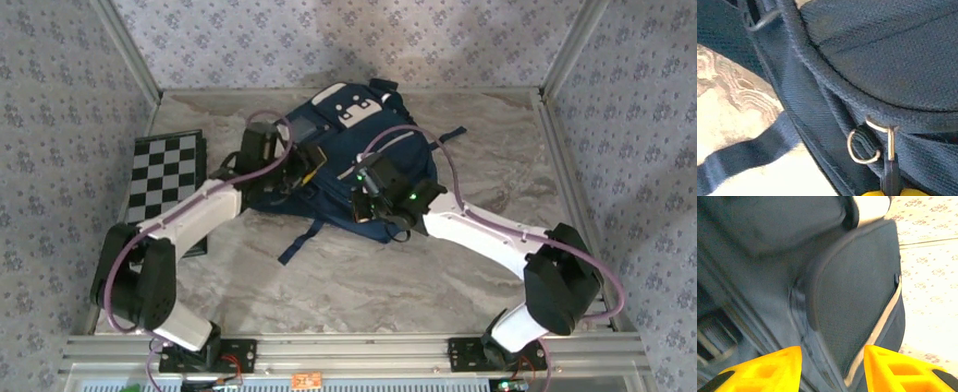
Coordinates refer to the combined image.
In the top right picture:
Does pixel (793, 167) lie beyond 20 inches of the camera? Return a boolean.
False

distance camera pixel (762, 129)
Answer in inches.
Around 10.4 inches.

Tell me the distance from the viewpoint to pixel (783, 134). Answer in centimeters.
It's 25.5 centimeters away.

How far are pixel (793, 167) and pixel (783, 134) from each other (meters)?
Just about 0.024 meters.

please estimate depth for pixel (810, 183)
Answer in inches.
Around 9.6 inches.

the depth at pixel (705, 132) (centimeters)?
About 28.2 centimeters.

